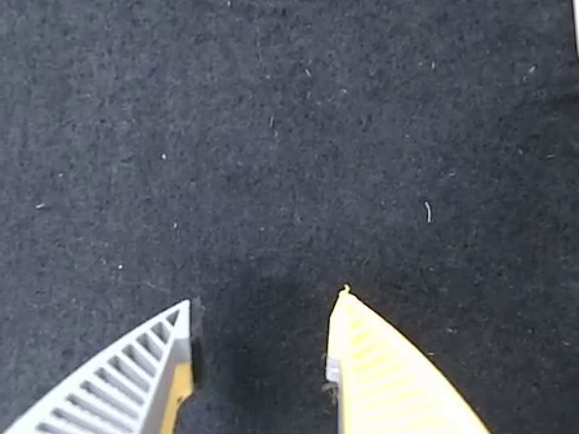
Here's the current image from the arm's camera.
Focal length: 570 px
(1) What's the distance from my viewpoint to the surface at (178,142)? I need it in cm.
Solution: Its depth is about 14.9 cm.
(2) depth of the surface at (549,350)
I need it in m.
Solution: Roughly 0.145 m from the viewpoint.
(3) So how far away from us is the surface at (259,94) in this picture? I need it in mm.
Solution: Maybe 151 mm.
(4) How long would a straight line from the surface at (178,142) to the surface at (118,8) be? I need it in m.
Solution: Roughly 0.040 m.
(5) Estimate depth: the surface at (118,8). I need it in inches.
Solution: About 6.0 in.
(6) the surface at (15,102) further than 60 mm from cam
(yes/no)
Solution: yes
